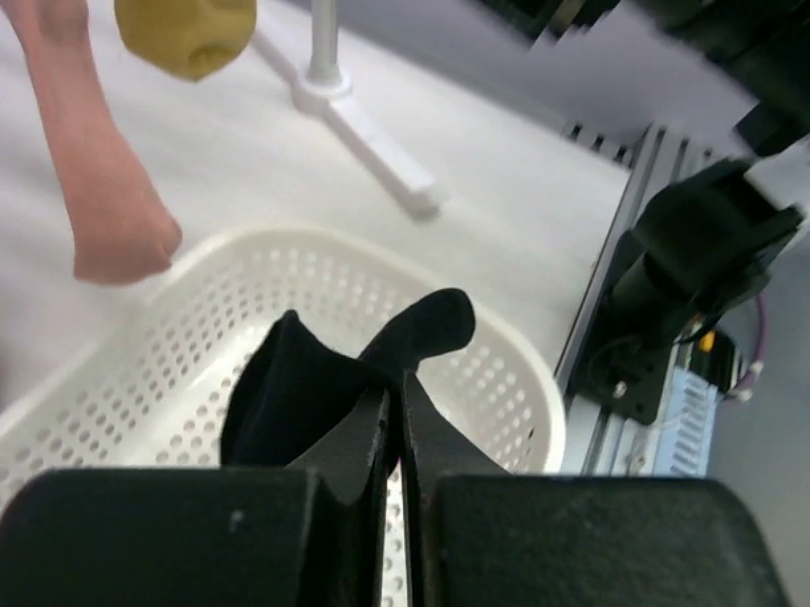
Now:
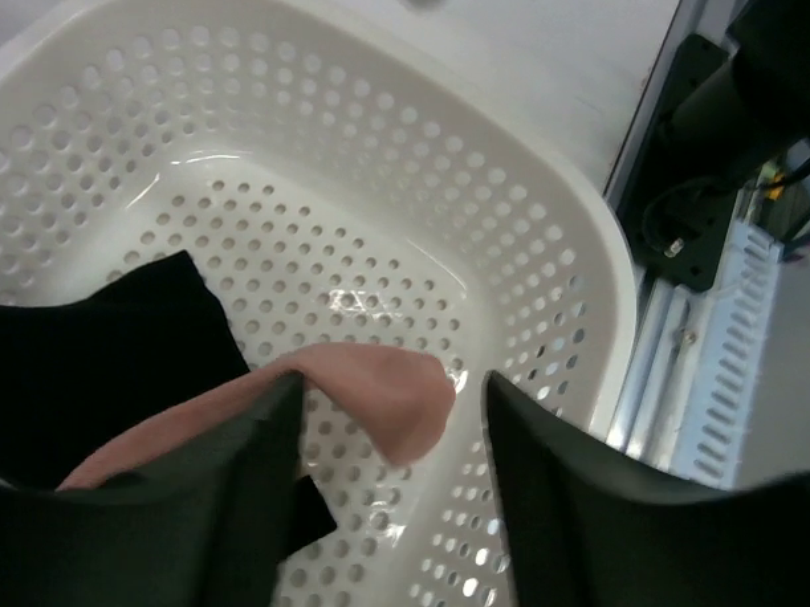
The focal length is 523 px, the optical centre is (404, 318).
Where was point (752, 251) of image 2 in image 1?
[690, 392]
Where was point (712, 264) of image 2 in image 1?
[654, 401]
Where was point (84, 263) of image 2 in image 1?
[192, 388]
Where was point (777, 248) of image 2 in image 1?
[712, 390]
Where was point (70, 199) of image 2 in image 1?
[194, 345]
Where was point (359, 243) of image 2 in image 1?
hidden
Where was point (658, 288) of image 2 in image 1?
[611, 423]
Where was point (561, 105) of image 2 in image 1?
[534, 283]
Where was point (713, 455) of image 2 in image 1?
hidden
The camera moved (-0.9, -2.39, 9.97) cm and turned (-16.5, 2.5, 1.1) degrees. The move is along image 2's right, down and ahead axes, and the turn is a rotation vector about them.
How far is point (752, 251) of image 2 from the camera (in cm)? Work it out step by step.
Match in image 1: (690, 392)
Lens distortion: small
Without the rotation = (690, 392) rotated by (16.5, -2.5, -1.1) degrees = (661, 235)
Disparity in x = 661 − 752 = -91 px
Pixels from centre = 661 − 404 = 257 px
Depth = (focal length × move right − pixels from centre × move ahead) ÷ disparity = (523 × (-0.9) − 257 × 9.97) ÷ (-91) = (-470.7 − 2562.29) ÷ (-91) = -3032.99 ÷ (-91) = 33.3 cm
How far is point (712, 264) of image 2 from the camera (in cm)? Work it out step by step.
Match in image 1: (654, 401)
Lens distortion: small
Without the rotation = (654, 401) rotated by (16.5, -2.5, -1.1) degrees = (626, 245)
Disparity in x = 626 − 712 = -86 px
Pixels from centre = 626 − 404 = 222 px
Depth = (focal length × move right − pixels from centre × move ahead) ÷ disparity = (523 × (-0.9) − 222 × 9.97) ÷ (-86) = (-470.7 − 2213.34) ÷ (-86) = -2684.04 ÷ (-86) = 31.2 cm
